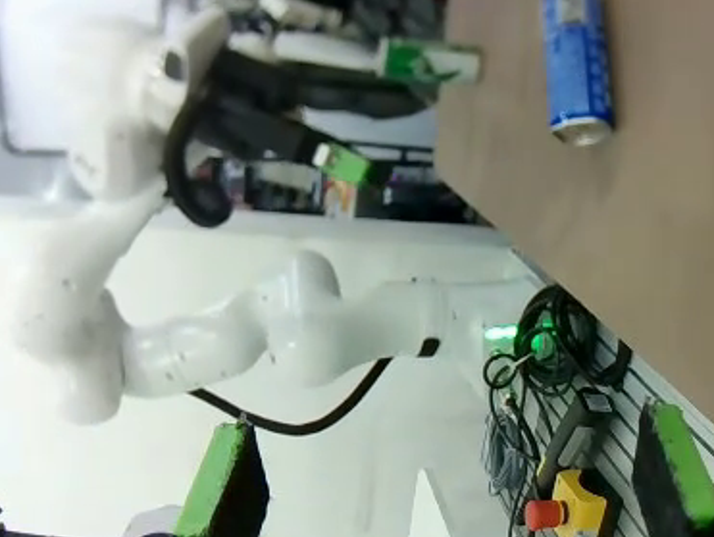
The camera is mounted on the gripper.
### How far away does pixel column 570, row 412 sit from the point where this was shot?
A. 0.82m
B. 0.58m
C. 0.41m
A

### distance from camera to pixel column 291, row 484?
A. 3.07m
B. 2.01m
B

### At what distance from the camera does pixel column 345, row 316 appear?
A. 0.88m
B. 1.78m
A

